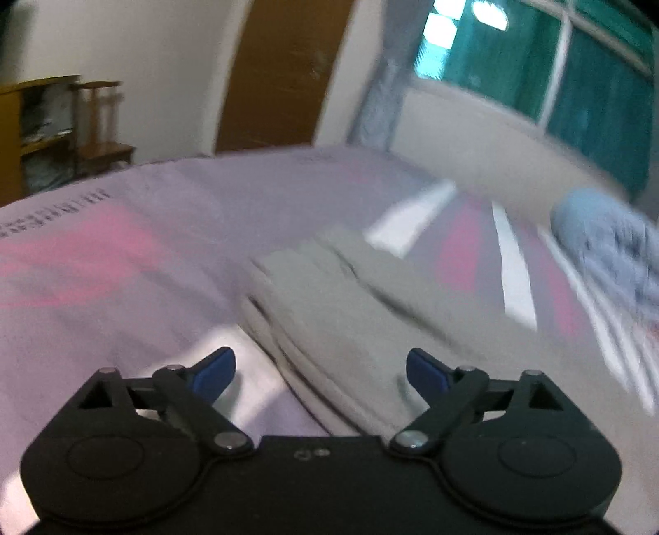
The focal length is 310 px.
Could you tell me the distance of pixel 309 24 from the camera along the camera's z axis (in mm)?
1373

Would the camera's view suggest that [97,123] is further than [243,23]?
No

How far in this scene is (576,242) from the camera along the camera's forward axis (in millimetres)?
655

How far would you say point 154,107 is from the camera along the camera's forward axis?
4.753 ft

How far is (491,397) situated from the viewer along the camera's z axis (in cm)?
8.6

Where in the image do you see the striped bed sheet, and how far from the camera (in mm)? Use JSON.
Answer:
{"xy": [124, 263], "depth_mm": 220}

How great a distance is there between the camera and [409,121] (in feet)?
4.786

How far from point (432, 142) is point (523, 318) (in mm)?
1419

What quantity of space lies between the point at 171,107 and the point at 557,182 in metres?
2.317

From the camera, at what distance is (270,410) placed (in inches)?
6.31

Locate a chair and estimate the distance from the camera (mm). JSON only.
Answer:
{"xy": [95, 135], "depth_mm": 1138}

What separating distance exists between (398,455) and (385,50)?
5.623 ft

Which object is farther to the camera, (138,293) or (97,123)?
(97,123)

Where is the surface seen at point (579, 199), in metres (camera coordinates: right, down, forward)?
(0.884, -0.280, 0.760)

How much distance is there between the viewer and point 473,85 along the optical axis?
4.211ft

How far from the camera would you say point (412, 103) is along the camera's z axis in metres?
1.415

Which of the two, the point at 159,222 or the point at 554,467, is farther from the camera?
the point at 159,222

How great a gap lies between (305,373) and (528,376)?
11.9 cm

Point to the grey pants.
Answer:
[342, 296]

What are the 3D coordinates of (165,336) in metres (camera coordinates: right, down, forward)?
(-0.103, 0.037, 0.179)
